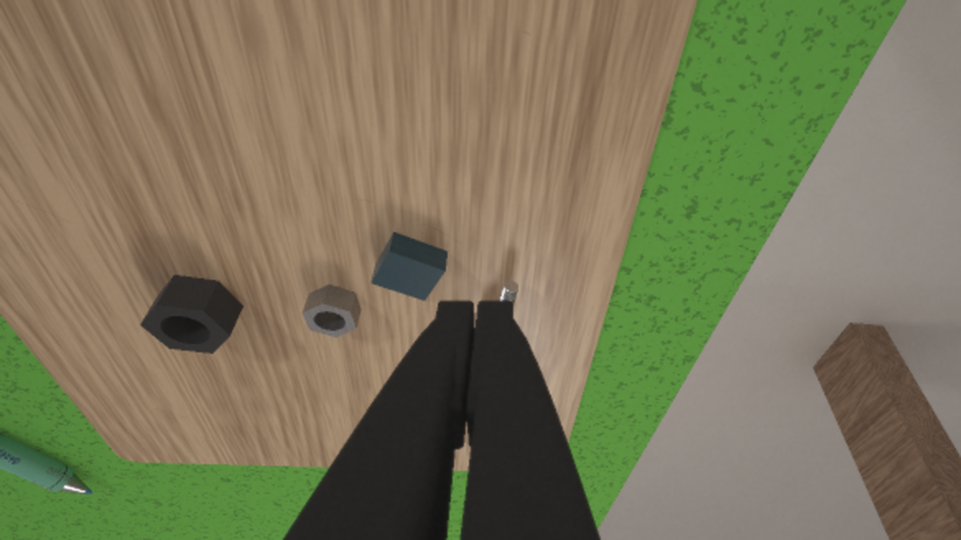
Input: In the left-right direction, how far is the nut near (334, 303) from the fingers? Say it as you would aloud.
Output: Ninety millimetres left
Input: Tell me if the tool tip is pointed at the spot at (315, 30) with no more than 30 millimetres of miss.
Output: No
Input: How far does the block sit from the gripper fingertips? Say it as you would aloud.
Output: One hundred sixty-four millimetres
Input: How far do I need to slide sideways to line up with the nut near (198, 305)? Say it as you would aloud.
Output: One hundred fifty-six millimetres left
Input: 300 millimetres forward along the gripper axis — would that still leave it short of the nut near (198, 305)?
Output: No
